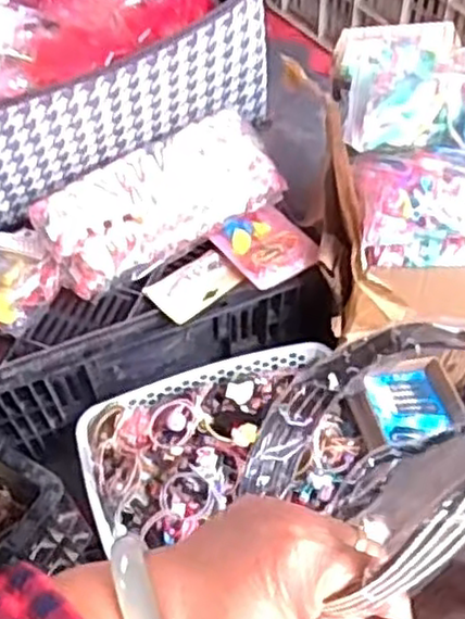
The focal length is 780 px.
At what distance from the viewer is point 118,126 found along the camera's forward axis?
0.777 meters

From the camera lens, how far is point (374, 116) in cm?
72.7

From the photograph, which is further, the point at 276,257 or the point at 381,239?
the point at 276,257

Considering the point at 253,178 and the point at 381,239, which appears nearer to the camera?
the point at 381,239

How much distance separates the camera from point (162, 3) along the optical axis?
0.763 metres

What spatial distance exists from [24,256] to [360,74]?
1.200ft

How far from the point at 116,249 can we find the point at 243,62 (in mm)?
225

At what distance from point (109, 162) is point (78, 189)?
0.193 feet

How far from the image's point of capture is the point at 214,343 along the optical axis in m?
0.853

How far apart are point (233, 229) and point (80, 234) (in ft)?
0.529

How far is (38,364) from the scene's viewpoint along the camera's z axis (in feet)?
2.491

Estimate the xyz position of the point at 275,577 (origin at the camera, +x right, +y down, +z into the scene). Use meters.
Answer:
(0.016, 0.101, 0.281)

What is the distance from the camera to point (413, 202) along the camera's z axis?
2.298ft

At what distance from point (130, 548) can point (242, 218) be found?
545 mm

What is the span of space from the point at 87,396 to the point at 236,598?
1.867 ft

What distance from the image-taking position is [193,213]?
0.768 metres

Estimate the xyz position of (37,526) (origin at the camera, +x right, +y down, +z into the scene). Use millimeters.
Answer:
(-156, 172, 599)

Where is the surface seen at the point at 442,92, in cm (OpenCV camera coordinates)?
(18.4, -18.6, 71.9)

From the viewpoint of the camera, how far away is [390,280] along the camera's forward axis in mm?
727

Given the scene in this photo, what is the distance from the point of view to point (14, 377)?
0.752 m
